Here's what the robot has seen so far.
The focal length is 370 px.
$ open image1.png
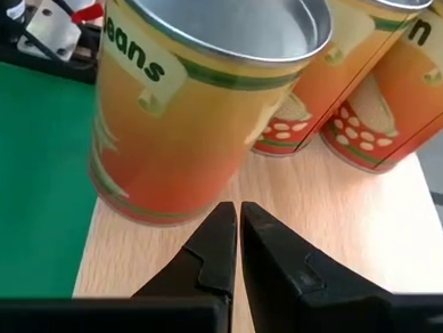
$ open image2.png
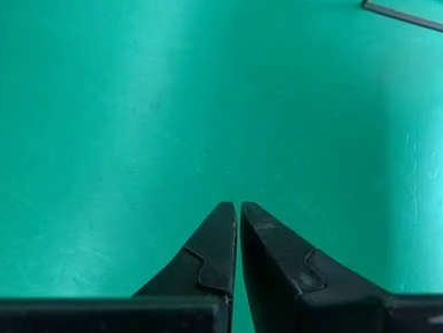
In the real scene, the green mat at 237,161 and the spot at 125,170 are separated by 0.10 meters, point to point.
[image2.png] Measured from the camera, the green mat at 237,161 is 0.34 meters away.
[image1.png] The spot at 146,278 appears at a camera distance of 0.15 meters.
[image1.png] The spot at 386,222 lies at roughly 0.21 meters from the camera.
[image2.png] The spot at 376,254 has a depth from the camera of 0.34 meters.
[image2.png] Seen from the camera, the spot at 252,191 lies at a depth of 0.33 meters.
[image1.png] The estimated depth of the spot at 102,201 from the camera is 0.16 meters.
